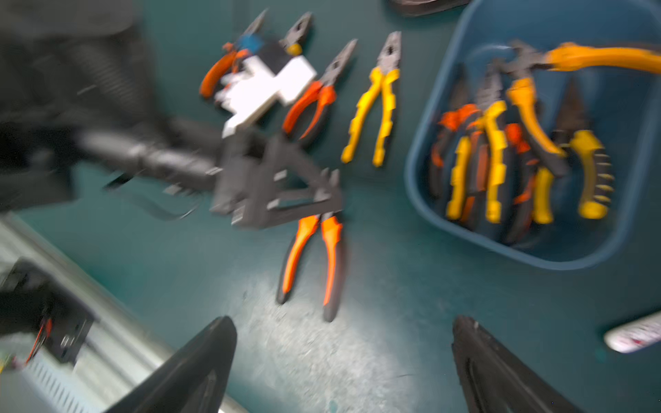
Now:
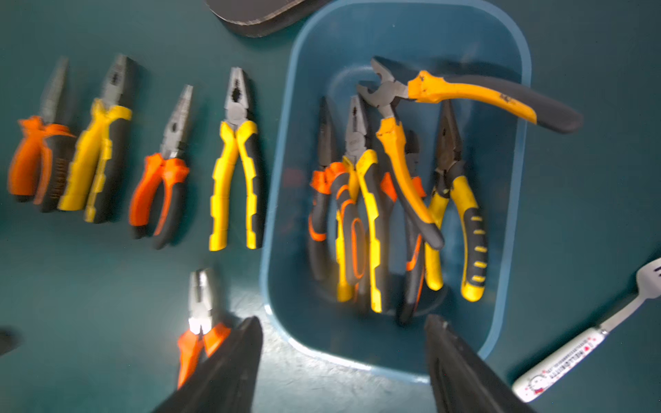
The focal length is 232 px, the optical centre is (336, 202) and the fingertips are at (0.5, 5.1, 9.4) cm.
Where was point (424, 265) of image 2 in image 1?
[535, 200]
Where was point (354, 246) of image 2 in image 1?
[480, 166]
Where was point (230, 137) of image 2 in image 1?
[379, 78]
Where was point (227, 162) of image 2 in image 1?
[371, 96]
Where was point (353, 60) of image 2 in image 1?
[495, 38]
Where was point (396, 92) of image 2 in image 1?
[535, 60]
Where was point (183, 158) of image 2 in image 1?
[335, 89]
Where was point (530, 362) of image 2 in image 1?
[627, 317]
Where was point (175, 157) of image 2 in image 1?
[330, 86]
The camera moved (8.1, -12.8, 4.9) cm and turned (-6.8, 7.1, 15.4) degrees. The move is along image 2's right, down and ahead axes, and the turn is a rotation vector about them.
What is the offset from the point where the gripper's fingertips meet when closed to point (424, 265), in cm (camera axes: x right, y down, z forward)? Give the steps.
Match in image 1: (535, 200)
Lens distortion: small
Without the rotation = (535, 200) rotated by (6.8, -7.1, -15.4) degrees = (483, 128)
Disparity in y = 128 - 265 = -137 px
Pixels from centre = 128 - 202 = -74 px
Depth = (focal length × move down - pixels from centre × move ahead) / disparity = (232 × (-12.8) - (-74) × 4.9) / (-137) = (-2969.6 - (-362.6)) / (-137) = -2607 / (-137) = 19.0 cm
Right of the camera ≈ 7.3 cm
Down from the camera ≈ 4.9 cm
Offset = (right, down, depth) - fingertips = (7.3, 4.9, 19.0) - (0.5, 5.1, 9.4) = (6.8, -0.2, 9.6) cm
Between the fingers? no
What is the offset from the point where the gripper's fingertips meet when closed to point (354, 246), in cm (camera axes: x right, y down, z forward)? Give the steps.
Match in image 1: (480, 166)
Lens distortion: small
Without the rotation = (480, 166) rotated by (6.8, -7.1, -15.4) degrees = (430, 108)
Disparity in y = 108 - 246 = -138 px
Pixels from centre = 108 - 202 = -94 px
Depth = (focal length × move down - pixels from centre × move ahead) / disparity = (232 × (-12.8) - (-94) × 4.9) / (-138) = (-2969.6 - (-460.6)) / (-138) = -2509 / (-138) = 18.2 cm
Right of the camera ≈ 1.4 cm
Down from the camera ≈ 3.2 cm
Offset = (right, down, depth) - fingertips = (1.4, 3.2, 18.2) - (0.5, 5.1, 9.4) = (0.9, -1.9, 8.8) cm
Between the fingers? no
